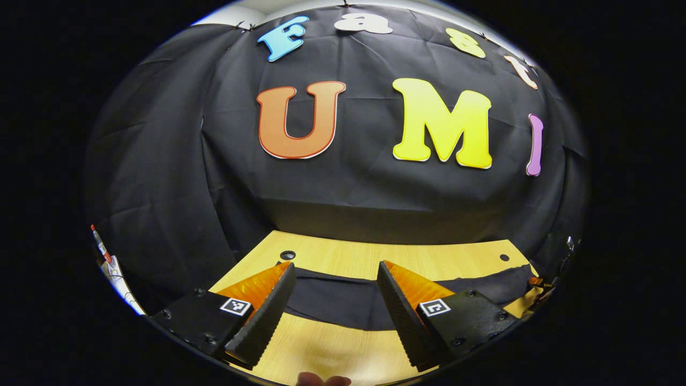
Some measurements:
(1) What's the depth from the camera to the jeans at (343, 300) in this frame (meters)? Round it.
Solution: Roughly 0.33 m.
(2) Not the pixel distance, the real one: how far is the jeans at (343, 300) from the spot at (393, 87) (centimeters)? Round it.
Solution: Approximately 63 cm.
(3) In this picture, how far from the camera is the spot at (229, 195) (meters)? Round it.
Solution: 0.58 m from the camera.
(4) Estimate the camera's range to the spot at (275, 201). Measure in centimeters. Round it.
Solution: I'd estimate 55 cm.
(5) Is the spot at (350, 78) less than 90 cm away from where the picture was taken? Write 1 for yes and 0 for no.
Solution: 1
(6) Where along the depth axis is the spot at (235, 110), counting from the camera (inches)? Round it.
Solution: 18 in from the camera.
